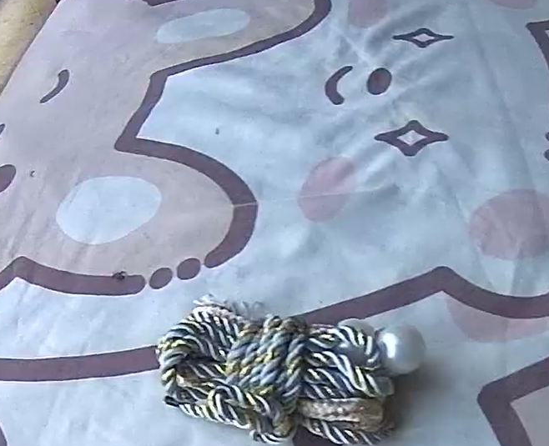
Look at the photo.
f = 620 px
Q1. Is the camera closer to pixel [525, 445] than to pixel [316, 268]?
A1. yes

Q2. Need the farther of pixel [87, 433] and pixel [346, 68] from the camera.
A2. pixel [346, 68]

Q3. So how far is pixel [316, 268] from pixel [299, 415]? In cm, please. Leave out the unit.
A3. 7.6

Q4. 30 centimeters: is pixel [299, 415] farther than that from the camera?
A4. no

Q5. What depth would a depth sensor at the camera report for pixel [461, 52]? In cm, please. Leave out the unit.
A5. 36.8

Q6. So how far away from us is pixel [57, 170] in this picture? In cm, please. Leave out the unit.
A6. 35.6

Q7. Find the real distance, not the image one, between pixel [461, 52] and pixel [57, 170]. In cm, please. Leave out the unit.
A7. 25.1

